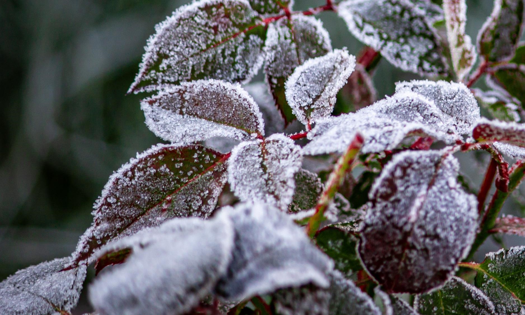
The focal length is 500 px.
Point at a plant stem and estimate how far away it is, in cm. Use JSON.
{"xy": [334, 183], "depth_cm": 11.4}
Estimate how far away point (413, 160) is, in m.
0.127
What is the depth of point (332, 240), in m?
0.168
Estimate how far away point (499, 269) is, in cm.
16.1
